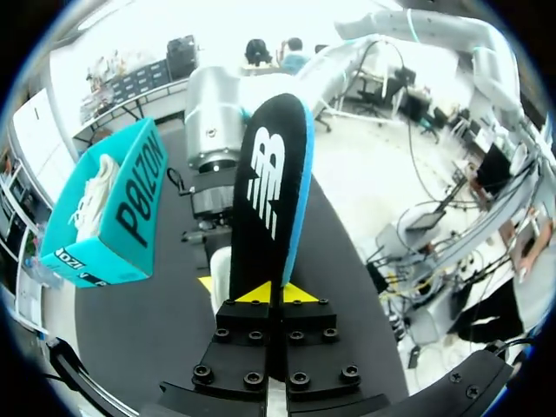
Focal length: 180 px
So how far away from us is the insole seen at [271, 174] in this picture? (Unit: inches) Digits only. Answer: 4.6
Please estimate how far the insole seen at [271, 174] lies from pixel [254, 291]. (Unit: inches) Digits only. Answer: 2.9
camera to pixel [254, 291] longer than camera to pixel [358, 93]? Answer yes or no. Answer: no
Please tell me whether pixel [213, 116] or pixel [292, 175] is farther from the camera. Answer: pixel [213, 116]
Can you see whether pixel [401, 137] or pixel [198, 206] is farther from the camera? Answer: pixel [401, 137]
